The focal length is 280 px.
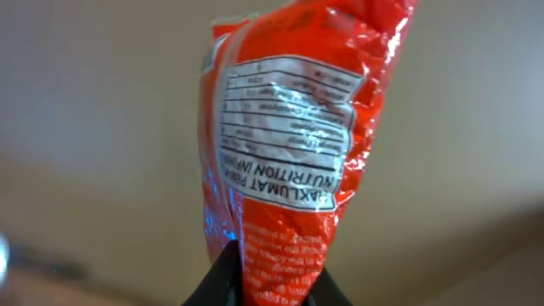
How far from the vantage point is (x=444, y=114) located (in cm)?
35.8

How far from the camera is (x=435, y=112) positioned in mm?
352

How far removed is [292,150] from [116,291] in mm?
434

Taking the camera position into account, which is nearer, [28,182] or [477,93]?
[28,182]

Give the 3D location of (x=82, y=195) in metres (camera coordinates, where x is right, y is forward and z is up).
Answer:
(-0.193, 0.281, -0.045)

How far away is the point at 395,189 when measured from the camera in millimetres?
423

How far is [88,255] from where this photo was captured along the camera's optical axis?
0.33 metres

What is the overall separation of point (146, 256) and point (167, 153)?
0.554ft

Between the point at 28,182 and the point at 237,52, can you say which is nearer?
the point at 237,52

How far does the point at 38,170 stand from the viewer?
253mm

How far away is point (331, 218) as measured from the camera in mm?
64

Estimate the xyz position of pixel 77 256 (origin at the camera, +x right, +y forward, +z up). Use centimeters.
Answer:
(-23.1, 32.8, -12.5)

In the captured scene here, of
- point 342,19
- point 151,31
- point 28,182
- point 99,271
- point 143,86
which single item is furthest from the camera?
point 99,271

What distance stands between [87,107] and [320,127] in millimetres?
239

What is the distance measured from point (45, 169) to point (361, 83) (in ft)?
0.99

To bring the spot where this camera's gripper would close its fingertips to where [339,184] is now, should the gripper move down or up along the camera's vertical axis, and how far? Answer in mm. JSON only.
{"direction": "up", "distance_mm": 27}

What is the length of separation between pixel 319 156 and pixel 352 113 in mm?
13

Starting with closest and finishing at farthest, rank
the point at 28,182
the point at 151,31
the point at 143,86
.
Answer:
the point at 151,31 → the point at 143,86 → the point at 28,182

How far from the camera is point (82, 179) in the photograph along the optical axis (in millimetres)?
271

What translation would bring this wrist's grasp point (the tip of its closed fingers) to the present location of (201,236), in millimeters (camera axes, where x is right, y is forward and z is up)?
(-89, 269, -77)

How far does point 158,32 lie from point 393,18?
20.0cm

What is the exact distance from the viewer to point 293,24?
63mm

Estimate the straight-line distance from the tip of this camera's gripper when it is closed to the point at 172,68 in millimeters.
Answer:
190

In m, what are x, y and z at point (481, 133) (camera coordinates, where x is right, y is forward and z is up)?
(0.308, 0.396, 0.028)

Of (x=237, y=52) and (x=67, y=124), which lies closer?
(x=237, y=52)

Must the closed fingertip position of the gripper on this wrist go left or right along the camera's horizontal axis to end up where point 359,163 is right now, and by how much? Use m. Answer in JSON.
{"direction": "right", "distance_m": 0.022}

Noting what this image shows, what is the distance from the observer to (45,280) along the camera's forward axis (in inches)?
12.84
